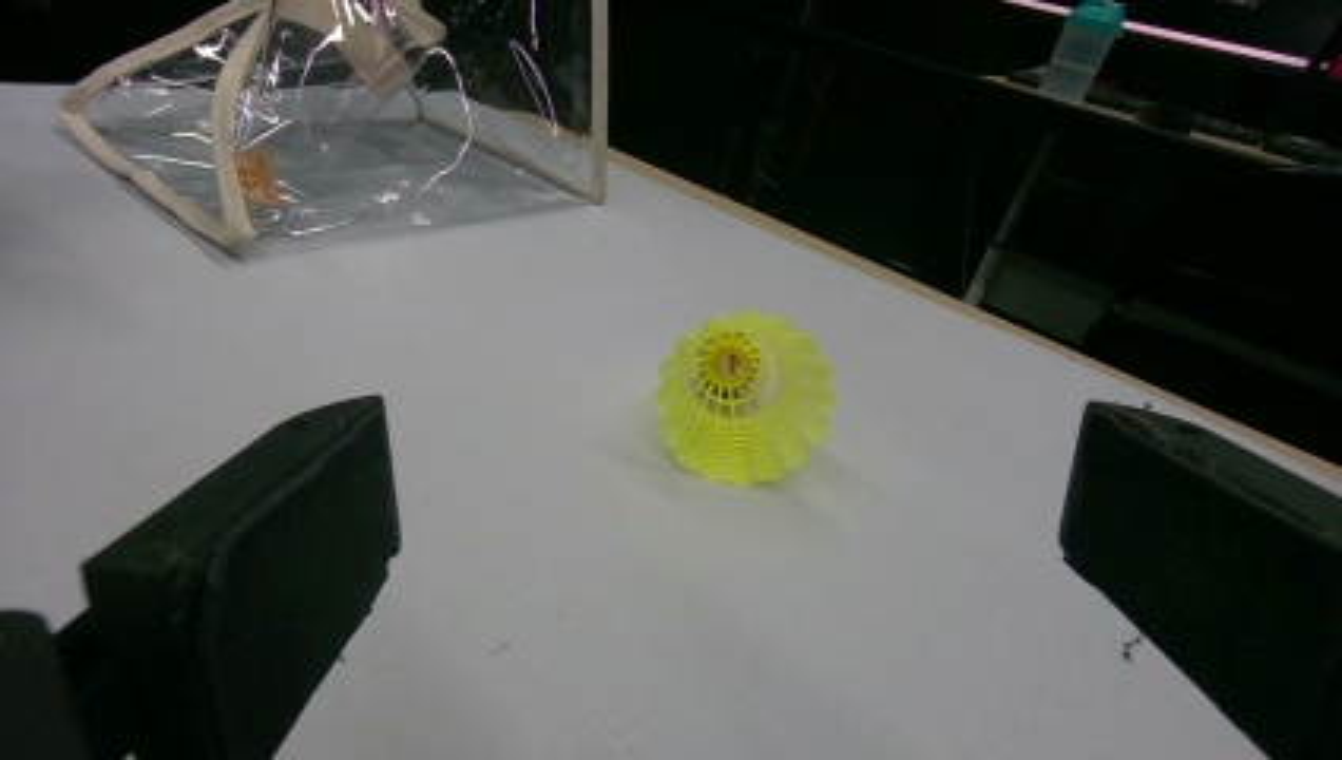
Query: 1 inch wide hole, the yellow plastic shuttlecock pass or not
Format: JSON
Result: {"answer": false}
Query: Of the two, the bag and the yellow plastic shuttlecock, which is closest to the camera? Format: JSON
Result: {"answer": "yellow plastic shuttlecock"}
